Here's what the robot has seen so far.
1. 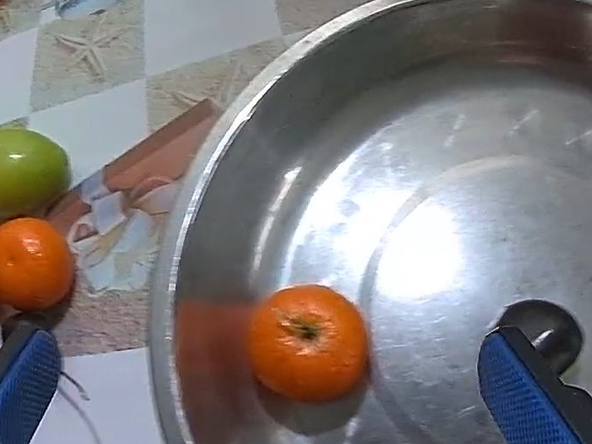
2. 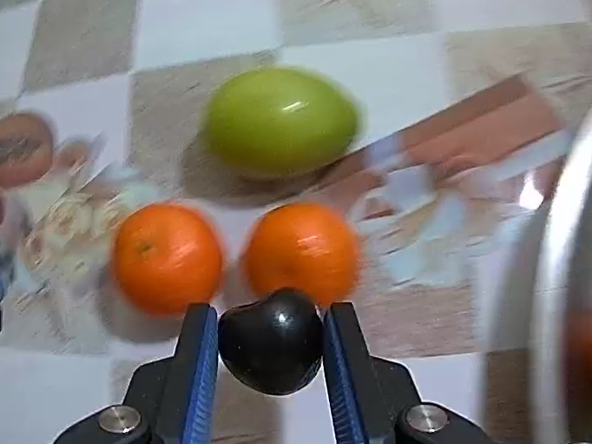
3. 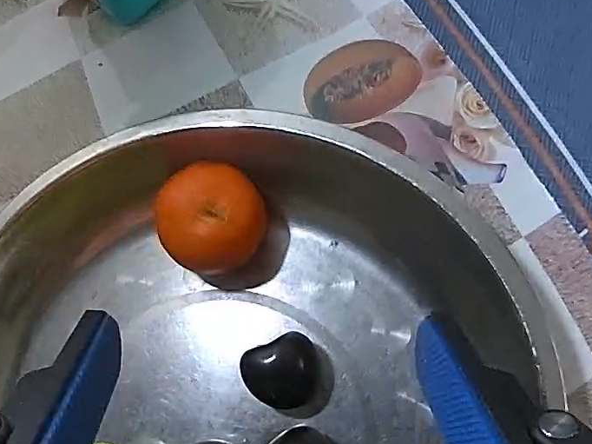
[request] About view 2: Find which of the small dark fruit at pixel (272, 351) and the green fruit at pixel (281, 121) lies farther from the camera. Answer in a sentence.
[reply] The green fruit is more distant.
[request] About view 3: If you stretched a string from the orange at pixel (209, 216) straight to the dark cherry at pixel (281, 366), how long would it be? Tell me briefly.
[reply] approx 5.6 cm
